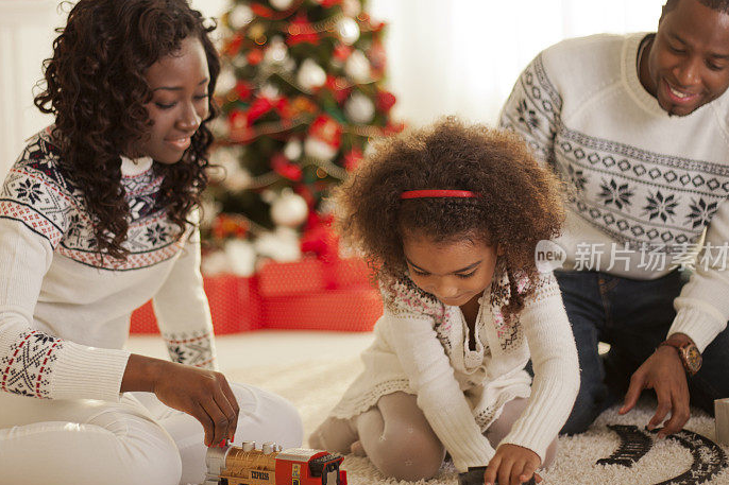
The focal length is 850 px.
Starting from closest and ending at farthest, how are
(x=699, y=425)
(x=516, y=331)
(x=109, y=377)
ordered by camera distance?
(x=109, y=377), (x=516, y=331), (x=699, y=425)

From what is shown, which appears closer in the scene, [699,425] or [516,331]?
[516,331]

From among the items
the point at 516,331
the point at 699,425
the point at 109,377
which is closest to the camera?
the point at 109,377

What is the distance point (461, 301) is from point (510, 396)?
0.23 m

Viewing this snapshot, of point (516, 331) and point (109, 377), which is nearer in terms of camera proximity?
point (109, 377)

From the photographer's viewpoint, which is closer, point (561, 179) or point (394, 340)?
point (394, 340)

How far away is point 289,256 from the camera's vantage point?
12.6 ft

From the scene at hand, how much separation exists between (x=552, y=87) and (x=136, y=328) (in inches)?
80.1

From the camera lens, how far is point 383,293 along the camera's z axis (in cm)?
132

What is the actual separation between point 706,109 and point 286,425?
35.5 inches

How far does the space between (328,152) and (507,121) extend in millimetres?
1703

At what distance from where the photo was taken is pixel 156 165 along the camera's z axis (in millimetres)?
1310

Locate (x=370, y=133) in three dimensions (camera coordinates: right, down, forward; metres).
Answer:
(0.02, -0.42, 3.32)

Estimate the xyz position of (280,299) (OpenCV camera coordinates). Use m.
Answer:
(-0.32, 0.22, 3.20)

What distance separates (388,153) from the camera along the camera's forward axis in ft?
4.00

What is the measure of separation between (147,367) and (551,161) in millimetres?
870

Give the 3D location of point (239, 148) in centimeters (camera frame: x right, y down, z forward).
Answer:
(-48, -37, 331)

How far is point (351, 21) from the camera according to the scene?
330cm

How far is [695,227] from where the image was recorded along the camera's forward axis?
5.15 ft

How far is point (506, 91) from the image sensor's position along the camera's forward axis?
351 centimetres

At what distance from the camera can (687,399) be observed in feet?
4.60

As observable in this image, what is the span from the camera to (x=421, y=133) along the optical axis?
122 centimetres

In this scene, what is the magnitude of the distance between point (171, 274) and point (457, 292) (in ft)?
1.70
